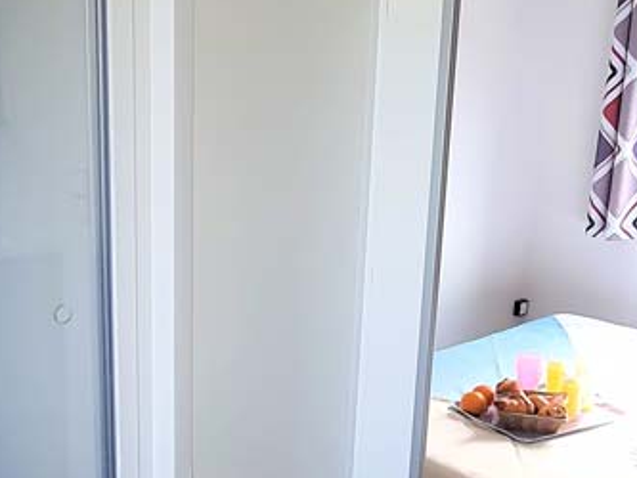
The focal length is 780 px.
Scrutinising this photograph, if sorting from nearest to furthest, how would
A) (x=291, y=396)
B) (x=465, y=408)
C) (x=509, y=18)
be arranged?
(x=291, y=396) < (x=465, y=408) < (x=509, y=18)

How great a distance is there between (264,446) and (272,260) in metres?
0.37

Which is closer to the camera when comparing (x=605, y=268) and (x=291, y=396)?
(x=291, y=396)

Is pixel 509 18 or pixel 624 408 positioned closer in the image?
pixel 624 408

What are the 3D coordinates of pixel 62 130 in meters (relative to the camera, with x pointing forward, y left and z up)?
(1.35, 0.46, 0.19)

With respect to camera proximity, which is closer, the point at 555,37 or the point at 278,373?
the point at 278,373

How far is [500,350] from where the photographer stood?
273 cm

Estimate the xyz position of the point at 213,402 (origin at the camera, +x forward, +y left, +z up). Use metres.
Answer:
(1.38, 0.19, -0.30)

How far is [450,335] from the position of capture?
3.80 meters

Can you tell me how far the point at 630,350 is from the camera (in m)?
2.77

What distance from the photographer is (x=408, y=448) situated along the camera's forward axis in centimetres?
157

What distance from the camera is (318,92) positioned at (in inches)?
56.7

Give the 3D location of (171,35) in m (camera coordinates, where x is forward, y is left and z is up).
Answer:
(1.19, 0.23, 0.31)

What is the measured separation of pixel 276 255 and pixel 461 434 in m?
0.94

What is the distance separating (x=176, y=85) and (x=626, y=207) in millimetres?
2965

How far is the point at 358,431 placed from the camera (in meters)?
1.66

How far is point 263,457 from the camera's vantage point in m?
1.49

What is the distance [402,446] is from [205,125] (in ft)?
2.51

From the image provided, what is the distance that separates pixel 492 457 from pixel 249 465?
0.74 meters

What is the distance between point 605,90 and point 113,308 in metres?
3.03

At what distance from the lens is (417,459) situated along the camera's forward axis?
5.12 ft

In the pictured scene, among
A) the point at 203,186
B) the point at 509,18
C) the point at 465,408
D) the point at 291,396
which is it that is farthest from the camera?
the point at 509,18

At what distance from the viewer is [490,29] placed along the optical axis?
11.9 ft
